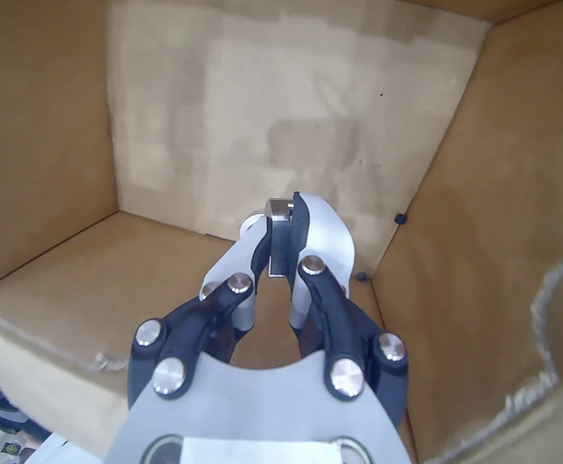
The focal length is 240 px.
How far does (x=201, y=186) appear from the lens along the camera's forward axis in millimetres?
221

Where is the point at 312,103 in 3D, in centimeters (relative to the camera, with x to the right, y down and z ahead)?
(2.3, -9.9, 17.2)

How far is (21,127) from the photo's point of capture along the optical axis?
13.6cm

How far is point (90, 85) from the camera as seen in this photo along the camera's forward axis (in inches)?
6.81

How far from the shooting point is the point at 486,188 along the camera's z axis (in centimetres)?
13.0

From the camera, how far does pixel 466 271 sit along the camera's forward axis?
0.135 m

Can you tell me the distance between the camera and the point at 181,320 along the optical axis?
73mm

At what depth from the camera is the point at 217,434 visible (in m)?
0.052

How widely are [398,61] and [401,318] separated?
0.618 feet

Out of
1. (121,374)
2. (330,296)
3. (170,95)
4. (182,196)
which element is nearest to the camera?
(330,296)

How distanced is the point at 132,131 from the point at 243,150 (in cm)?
10.7

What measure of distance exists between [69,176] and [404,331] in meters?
0.301

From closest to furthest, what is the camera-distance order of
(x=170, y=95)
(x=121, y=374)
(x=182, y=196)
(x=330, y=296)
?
(x=330, y=296)
(x=121, y=374)
(x=170, y=95)
(x=182, y=196)

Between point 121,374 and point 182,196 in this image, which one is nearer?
point 121,374

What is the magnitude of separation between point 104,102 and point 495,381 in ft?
1.078

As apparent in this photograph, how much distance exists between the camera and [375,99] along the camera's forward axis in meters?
0.166

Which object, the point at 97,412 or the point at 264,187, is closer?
the point at 97,412

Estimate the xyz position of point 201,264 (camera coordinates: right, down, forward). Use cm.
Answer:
(-7.6, 3.0, 21.4)

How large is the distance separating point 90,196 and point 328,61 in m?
0.244

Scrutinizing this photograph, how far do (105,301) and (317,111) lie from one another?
0.211 m

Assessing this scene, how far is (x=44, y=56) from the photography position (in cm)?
13.2

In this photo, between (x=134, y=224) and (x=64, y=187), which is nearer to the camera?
(x=64, y=187)

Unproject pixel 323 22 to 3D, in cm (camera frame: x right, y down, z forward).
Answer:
(2.8, -14.2, 14.3)
